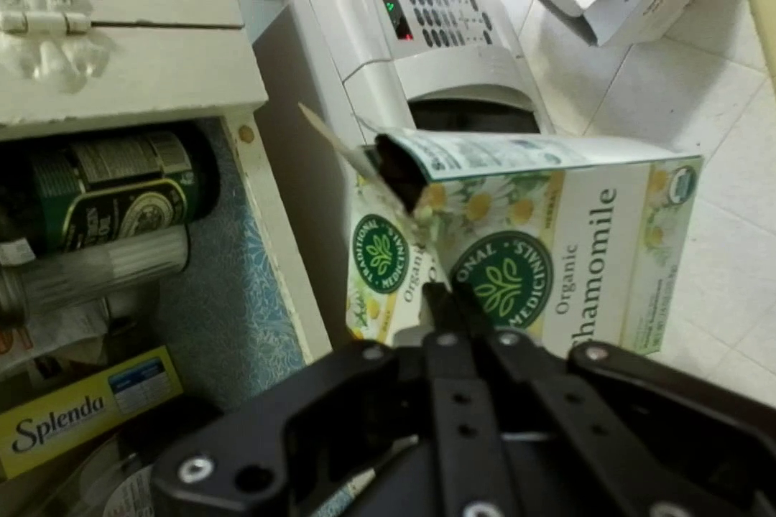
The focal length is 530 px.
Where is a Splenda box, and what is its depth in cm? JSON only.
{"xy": [82, 413], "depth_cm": 43.3}
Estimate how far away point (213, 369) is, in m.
0.439
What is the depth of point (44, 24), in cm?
24.4
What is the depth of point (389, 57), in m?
0.389
